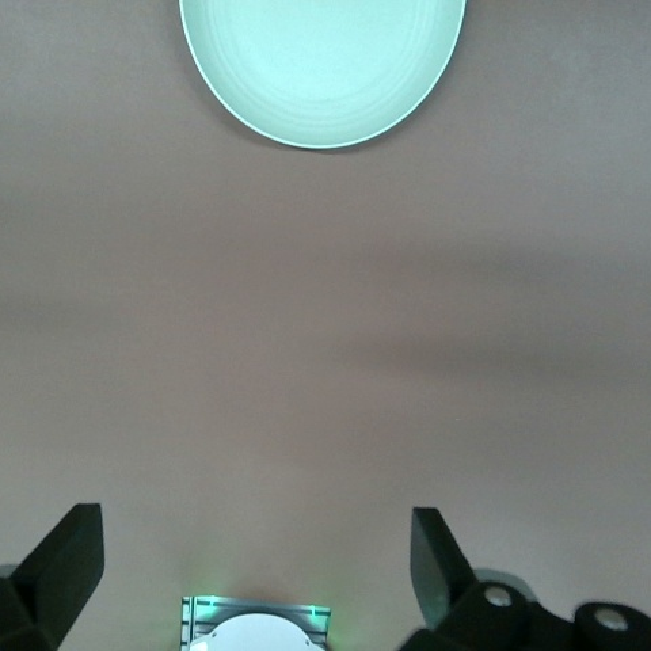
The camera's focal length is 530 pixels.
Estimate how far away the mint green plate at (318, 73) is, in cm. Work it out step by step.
Actual size ≈ 19.9 cm
Opposite edges: (202, 74), (441, 74)
Size in pixels = 441 - 202 = 239 px
Distance from the camera = focal length × actual size / size in pixels = 530 × 19.9 / 239 = 44.1 cm
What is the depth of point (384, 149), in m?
0.472
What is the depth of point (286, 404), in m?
0.568
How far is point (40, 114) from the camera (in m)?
0.462
